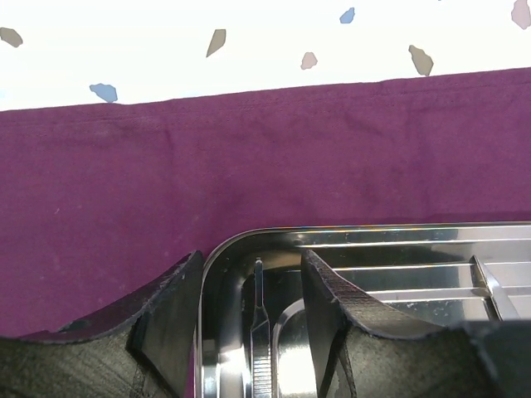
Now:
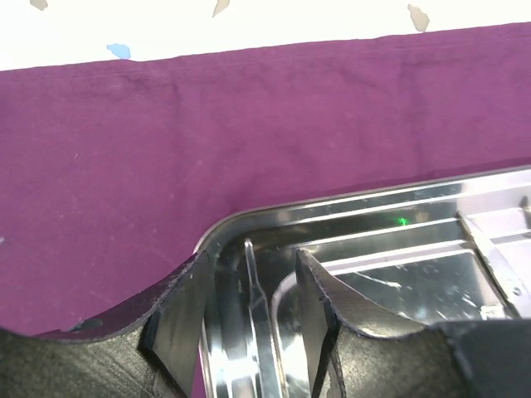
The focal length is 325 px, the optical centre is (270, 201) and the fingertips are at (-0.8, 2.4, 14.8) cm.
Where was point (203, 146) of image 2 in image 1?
[200, 198]
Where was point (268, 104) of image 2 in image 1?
[269, 153]
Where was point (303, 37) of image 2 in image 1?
[304, 81]
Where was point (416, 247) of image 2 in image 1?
[427, 288]
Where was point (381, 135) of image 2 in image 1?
[387, 185]
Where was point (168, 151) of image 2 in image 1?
[161, 204]
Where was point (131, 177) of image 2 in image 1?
[120, 234]
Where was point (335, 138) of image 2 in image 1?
[340, 188]
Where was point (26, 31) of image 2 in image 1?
out of view
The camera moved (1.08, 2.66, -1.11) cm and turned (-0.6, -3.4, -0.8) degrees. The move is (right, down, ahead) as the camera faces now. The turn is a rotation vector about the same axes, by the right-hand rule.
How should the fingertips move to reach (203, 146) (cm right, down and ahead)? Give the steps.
Match in image 1: (200, 198)
Lens distortion: small
With the camera's turn undone = (200, 198) rotated by (0.6, 3.4, 0.8) degrees = (220, 194)
Shift in y = 194 − 146 = 48 px
Pixels from centre = 194 − 201 = -7 px
Depth = (focal length × move down − pixels from centre × move ahead) ÷ shift = (325 × 2.66 − (-7) × (-1.11)) ÷ 48 = (864.5 − 7.77) ÷ 48 = 856.73 ÷ 48 = 17.8 cm
Right of the camera = (x − centre x) × depth ÷ focal length = (203 − 270) × 17.8 ÷ 325 = -3.7 cm
Down from the camera = (y − centre y) × depth ÷ focal length = (146 − 201) × 17.8 ÷ 325 = -3.0 cm
From the fingertips = (right, down, depth) − fingertips = (-3.7, -3.0, 17.8) − (-0.8, 2.4, 14.8) = (-2.9, -5.4, 3.0) cm
Between the fingers? no
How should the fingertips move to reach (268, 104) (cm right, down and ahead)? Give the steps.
Match in image 1: (269, 153)
Lens distortion: small
With the camera's turn undone = (269, 153) rotated by (0.6, 3.4, 0.8) degrees = (289, 150)
Shift in y = 150 − 104 = 46 px
Pixels from centre = 150 − 201 = -51 px
Depth = (focal length × move down − pixels from centre × move ahead) ÷ shift = (325 × 2.66 − (-51) × (-1.11)) ÷ 46 = (864.5 − 56.61) ÷ 46 = 807.89 ÷ 46 = 17.6 cm
Right of the camera = (x − centre x) × depth ÷ focal length = (268 − 270) × 17.6 ÷ 325 = -0.1 cm
Down from the camera = (y − centre y) × depth ÷ focal length = (104 − 201) × 17.6 ÷ 325 = -5.3 cm
From the fingertips = (right, down, depth) − fingertips = (-0.1, -5.3, 17.6) − (-0.8, 2.4, 14.8) = (0.7, -7.7, 2.8) cm
Between the fingers? no
